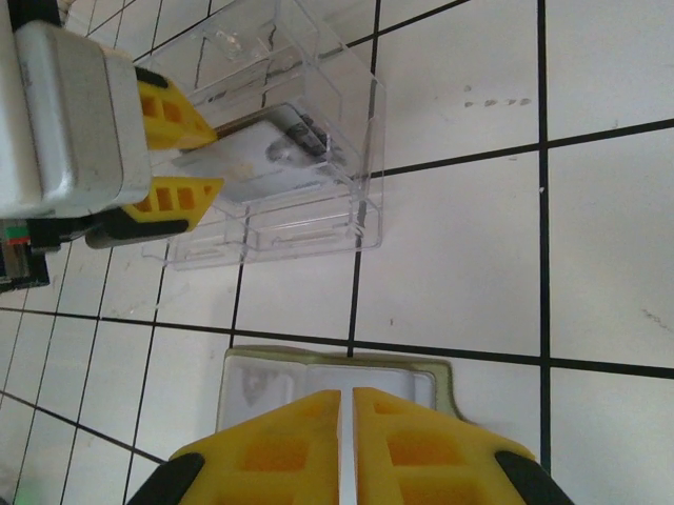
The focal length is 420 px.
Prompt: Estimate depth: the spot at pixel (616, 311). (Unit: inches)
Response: 6.5 in

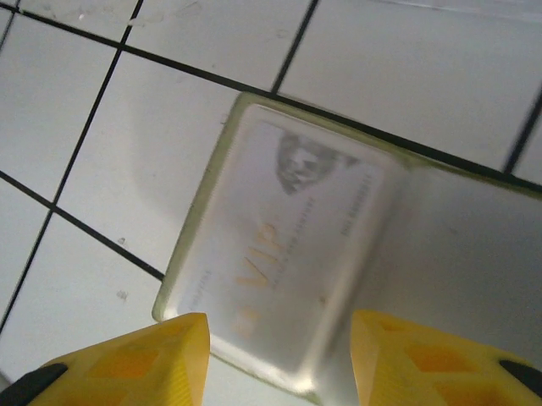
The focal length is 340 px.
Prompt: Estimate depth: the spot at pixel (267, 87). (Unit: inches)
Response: 6.1 in

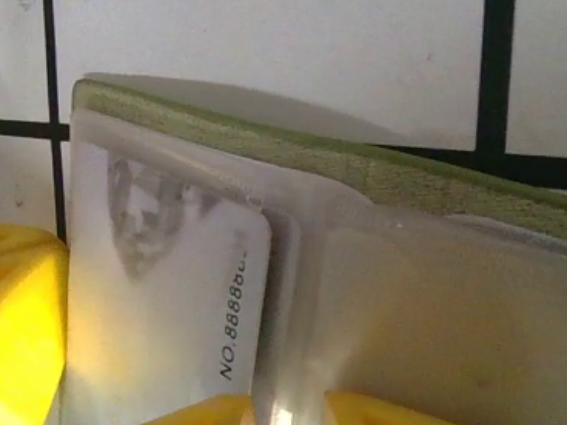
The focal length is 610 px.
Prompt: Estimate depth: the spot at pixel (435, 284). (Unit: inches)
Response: 3.3 in

